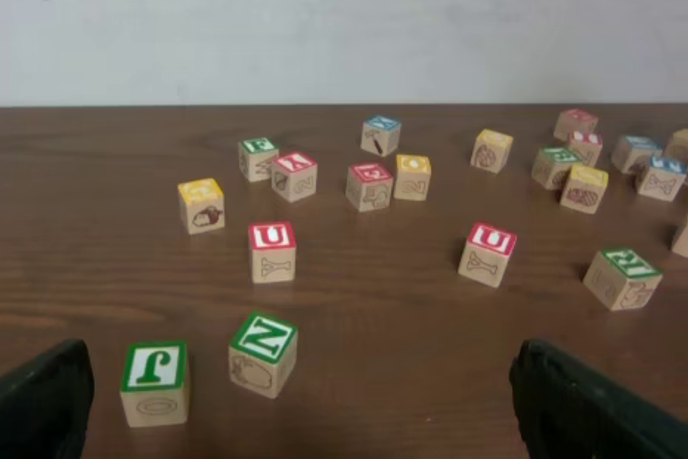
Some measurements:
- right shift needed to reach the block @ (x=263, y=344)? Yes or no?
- no
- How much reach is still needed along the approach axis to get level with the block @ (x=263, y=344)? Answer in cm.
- 12.5 centimeters
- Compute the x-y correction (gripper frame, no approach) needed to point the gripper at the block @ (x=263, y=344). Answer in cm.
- left 1.8 centimeters and down 11.2 centimeters
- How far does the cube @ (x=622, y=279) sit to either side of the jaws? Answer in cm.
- right 21.6 centimeters
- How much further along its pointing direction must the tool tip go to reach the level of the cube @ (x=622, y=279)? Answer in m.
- 0.191 meters
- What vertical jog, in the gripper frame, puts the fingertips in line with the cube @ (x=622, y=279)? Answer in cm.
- down 11.7 centimeters
